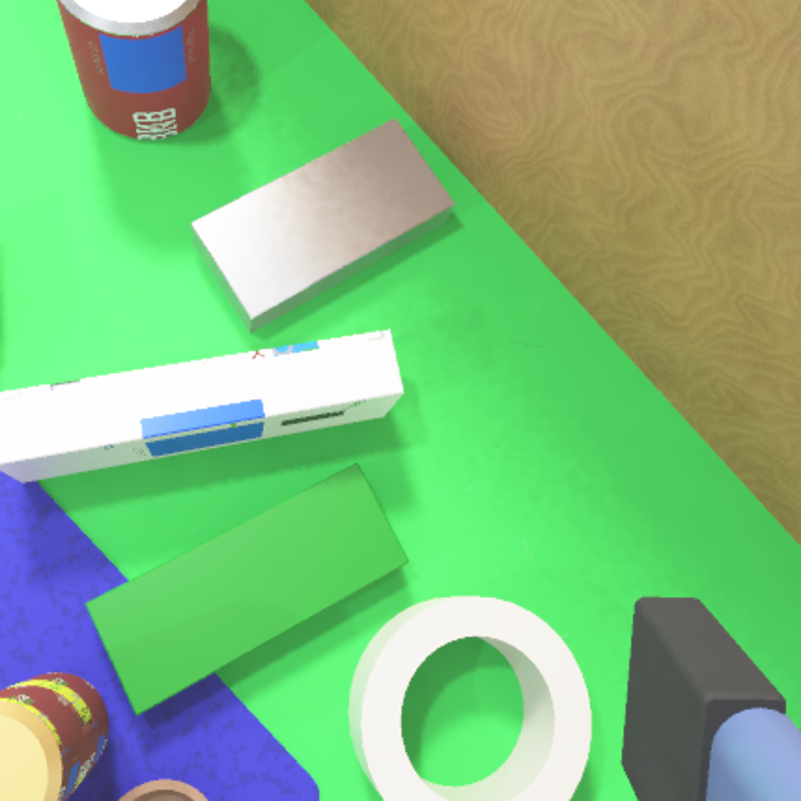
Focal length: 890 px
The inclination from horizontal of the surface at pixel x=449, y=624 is 0 degrees.
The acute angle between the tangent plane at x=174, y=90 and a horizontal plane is 90 degrees.
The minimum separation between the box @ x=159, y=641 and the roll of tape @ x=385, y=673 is 2 cm.
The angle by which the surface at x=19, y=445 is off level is 0 degrees.
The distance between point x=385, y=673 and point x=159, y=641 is 11 cm.
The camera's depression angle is 74 degrees.
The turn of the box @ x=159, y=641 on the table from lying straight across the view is 29 degrees.
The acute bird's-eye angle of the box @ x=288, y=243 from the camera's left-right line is 34 degrees.
